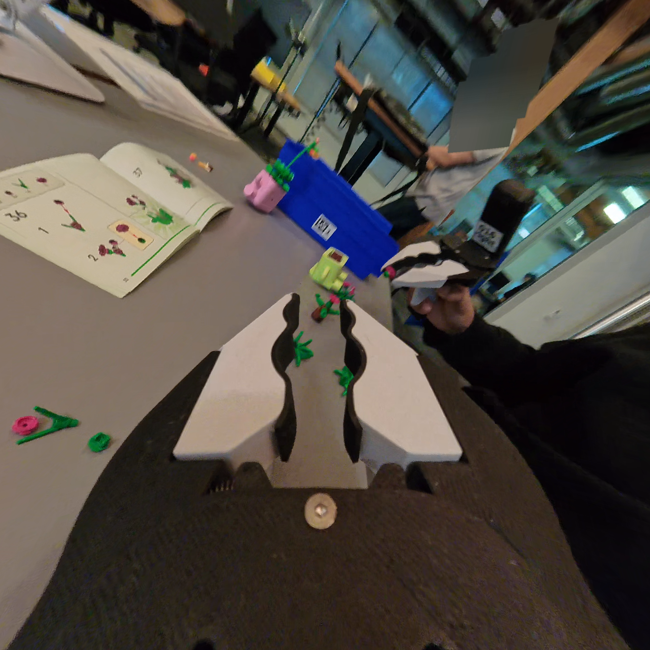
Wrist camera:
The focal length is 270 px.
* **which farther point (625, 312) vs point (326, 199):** point (625, 312)
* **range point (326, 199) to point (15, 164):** 15.8 inches
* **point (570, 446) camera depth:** 10.3 inches
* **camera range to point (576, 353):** 13.4 inches
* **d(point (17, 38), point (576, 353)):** 29.4 inches
